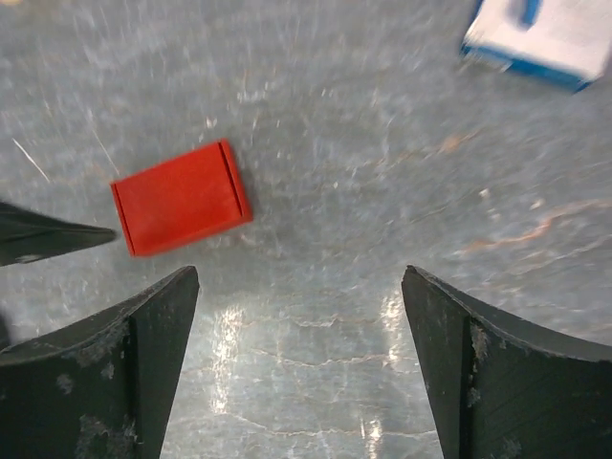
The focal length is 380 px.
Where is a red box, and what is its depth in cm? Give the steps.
Position in the image: (185, 200)
Edges: (120, 221), (239, 179)
Size in the image = √((239 - 120)² + (221 - 179)²) = 126 px
Real size ≈ 13.1 cm
Distance = focal length · real size / size in the image = 380 · 13.1 / 126 = 39.5 cm
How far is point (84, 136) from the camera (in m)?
0.419
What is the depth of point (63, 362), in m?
0.067
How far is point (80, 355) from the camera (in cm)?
7.2
